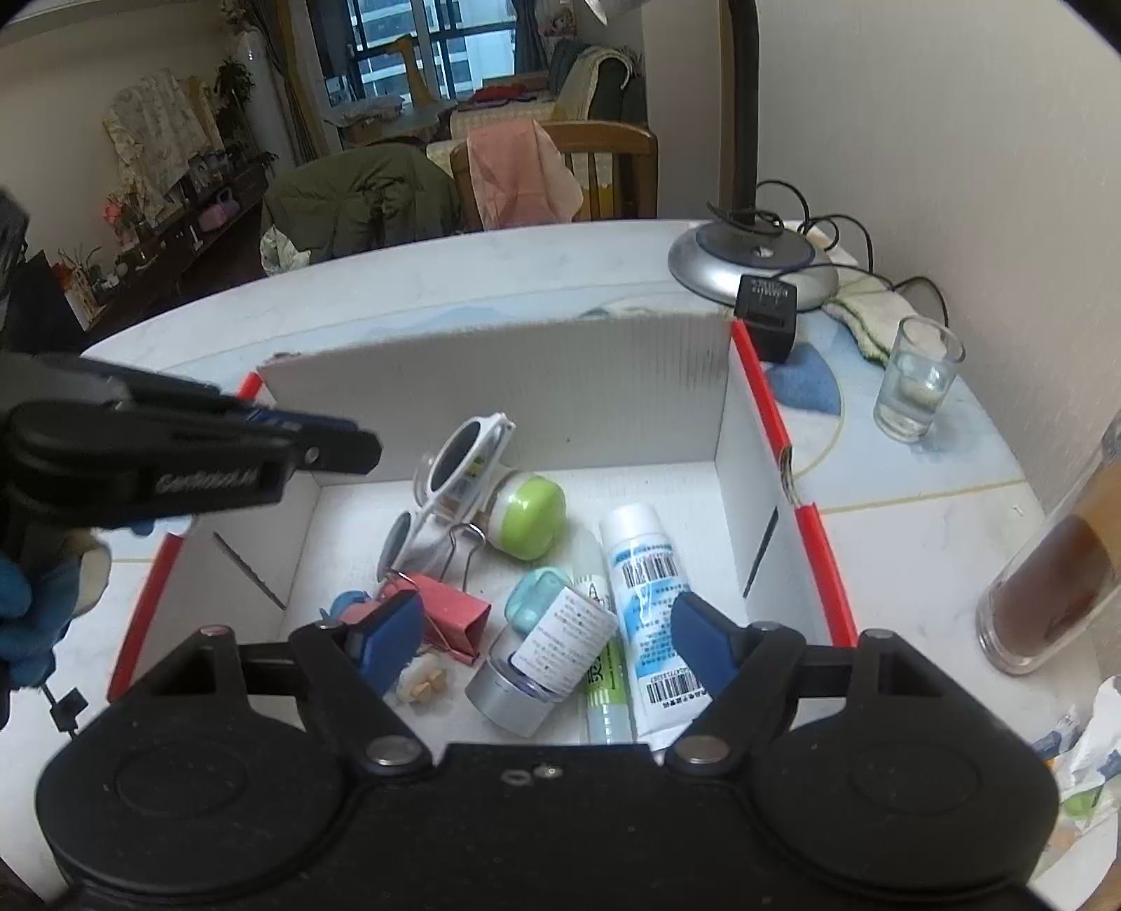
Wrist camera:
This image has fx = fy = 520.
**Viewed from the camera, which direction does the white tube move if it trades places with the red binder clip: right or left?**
Left.

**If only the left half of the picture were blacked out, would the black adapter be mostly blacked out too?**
No.

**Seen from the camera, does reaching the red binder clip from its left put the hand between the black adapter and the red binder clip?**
No.

